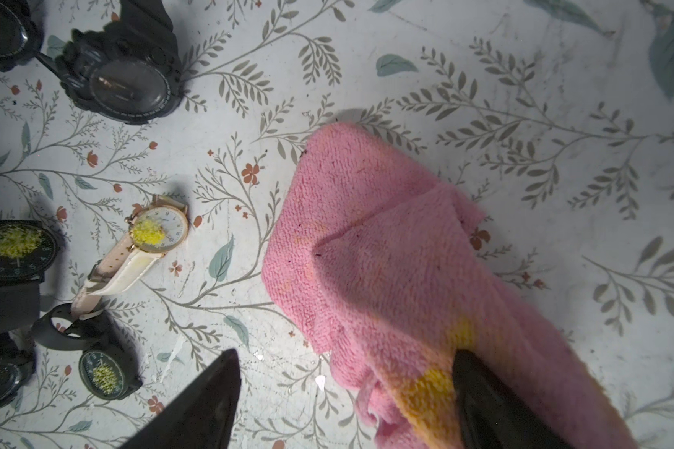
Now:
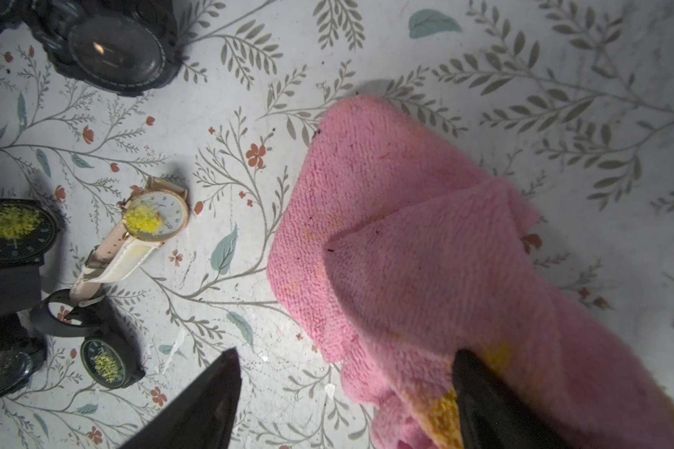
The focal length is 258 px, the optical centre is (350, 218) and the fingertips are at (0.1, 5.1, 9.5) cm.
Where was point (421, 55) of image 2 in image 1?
[387, 89]
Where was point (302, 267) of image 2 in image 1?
[293, 269]
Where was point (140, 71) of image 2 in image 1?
[147, 103]
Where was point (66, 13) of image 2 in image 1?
[91, 59]
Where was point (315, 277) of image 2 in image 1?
[305, 277]
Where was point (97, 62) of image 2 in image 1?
[111, 97]
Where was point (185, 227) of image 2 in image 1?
[184, 239]
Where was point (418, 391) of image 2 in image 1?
[393, 368]
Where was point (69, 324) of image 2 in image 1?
[70, 337]
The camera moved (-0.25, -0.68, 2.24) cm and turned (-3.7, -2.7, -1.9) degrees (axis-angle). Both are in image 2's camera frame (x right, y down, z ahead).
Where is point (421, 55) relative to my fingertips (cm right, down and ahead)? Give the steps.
Same point in image 1: (387, 89)
Lens distortion: small
Corrected for the turn = (387, 89) rotated by (3.7, 2.7, 1.9) degrees = (406, 68)
Parallax in x = 406 - 421 = -15 px
Pixels from centre = 406 - 350 = 56 px
Depth = (focal length * move right - pixels from centre * move ahead) / parallax = (258 * (-0.25) - 56 * 2.24) / (-15) = (-64.5 - 125.44) / (-15) = -189.94 / (-15) = 12.7 cm
Right of the camera: about 3.5 cm
Down from the camera: about -7.5 cm
Offset = (right, down, depth) - fingertips = (3.5, -7.5, 12.7) - (0.1, 5.1, 9.5) = (3.4, -12.6, 3.2) cm
Between the fingers? no
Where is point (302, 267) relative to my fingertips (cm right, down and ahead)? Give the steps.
Same point in image 1: (293, 269)
Lens distortion: small
Corrected for the turn = (293, 269) rotated by (3.7, 2.7, 1.9) degrees = (305, 250)
Parallax in y = 250 - 267 = -17 px
Pixels from centre = 250 - 218 = 32 px
Depth = (focal length * move down - pixels from centre * move ahead) / parallax = (258 * (-0.68) - 32 * 2.24) / (-17) = (-175.44 - 71.68) / (-17) = -247.12 / (-17) = 14.5 cm
Right of the camera: about -2.7 cm
Down from the camera: about 2.6 cm
Offset = (right, down, depth) - fingertips = (-2.7, 2.6, 14.5) - (0.1, 5.1, 9.5) = (-2.8, -2.5, 5.0) cm
Between the fingers? no
